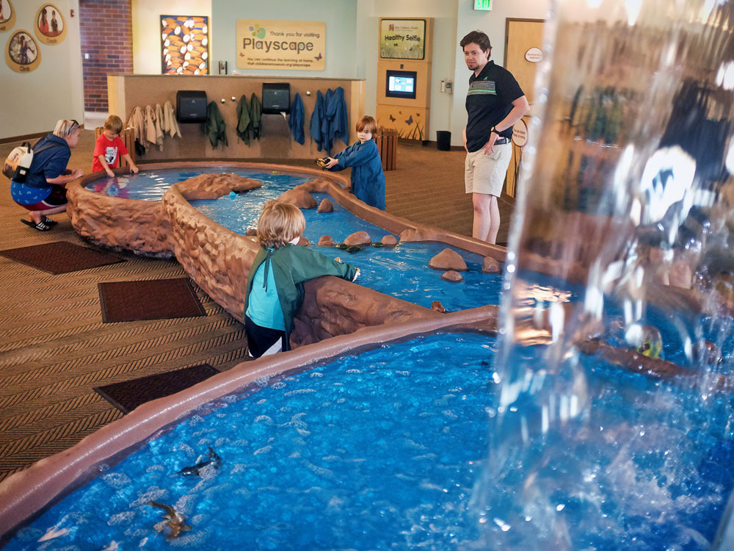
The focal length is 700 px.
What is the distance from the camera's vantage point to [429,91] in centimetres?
1289

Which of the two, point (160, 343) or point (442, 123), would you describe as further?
point (442, 123)

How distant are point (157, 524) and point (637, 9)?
1.76m

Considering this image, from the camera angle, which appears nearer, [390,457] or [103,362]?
[390,457]

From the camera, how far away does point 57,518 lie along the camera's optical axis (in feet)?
6.43

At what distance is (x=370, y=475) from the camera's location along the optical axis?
224 cm

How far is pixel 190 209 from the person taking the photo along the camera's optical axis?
499 cm

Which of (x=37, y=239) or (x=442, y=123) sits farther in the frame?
(x=442, y=123)

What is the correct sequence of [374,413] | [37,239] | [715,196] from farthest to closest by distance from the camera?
[37,239]
[374,413]
[715,196]

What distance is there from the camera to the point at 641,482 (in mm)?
2219

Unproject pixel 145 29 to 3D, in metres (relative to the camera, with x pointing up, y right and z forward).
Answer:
(5.26, -4.74, 14.93)

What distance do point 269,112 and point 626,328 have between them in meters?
9.33

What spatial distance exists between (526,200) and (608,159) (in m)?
0.18

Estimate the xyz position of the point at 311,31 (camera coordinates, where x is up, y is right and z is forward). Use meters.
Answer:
(4.90, -1.11, 13.99)

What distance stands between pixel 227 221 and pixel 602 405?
12.1 feet

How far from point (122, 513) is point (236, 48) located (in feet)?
43.6

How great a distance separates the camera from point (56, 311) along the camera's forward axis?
4.37 m

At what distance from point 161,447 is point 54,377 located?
1.46 metres

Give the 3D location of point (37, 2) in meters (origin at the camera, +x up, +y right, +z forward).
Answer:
(4.64, -5.61, 11.86)

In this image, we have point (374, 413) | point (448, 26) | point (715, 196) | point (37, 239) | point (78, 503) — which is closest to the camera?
point (715, 196)

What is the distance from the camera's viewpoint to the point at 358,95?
34.2 feet

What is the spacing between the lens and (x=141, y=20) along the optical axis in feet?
48.9

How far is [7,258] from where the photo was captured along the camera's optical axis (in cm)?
545
